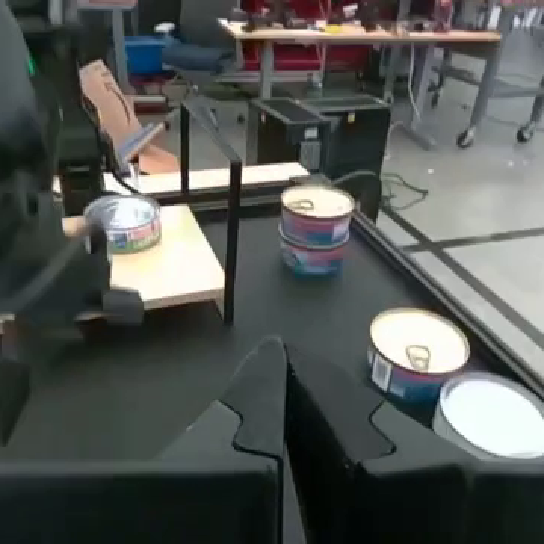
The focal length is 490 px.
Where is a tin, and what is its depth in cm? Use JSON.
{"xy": [417, 342], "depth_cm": 43.5}
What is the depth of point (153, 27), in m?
3.57
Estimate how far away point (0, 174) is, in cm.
23.2
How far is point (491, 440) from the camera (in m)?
0.36
